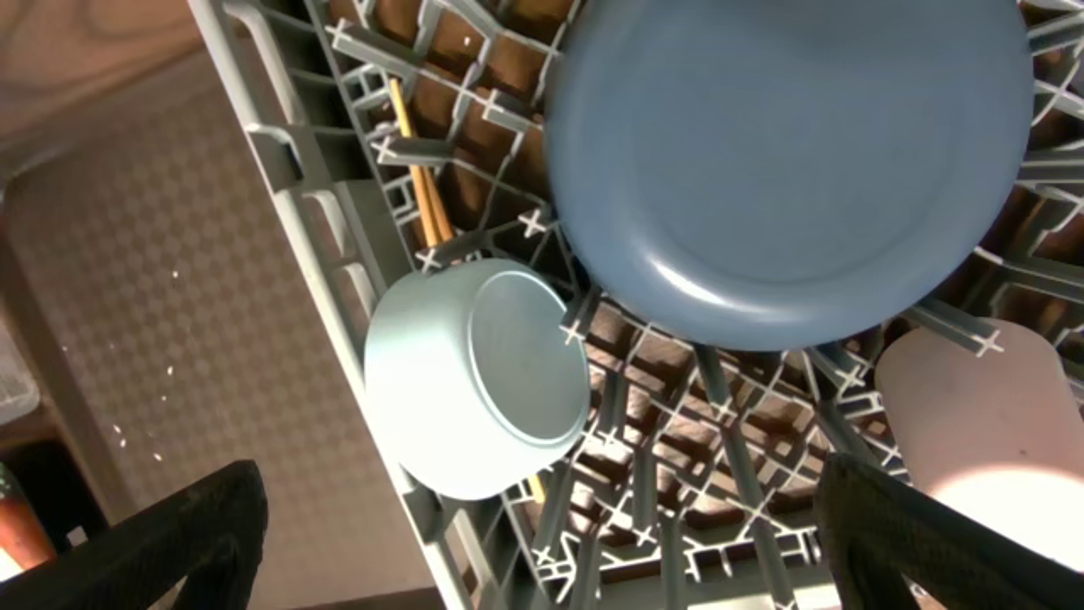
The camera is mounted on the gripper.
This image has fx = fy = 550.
Q: Can I get the width of the white bowl @ (476, 373)?
A) 10.3 centimetres
B) 17.8 centimetres
C) 30.8 centimetres
A: A) 10.3 centimetres
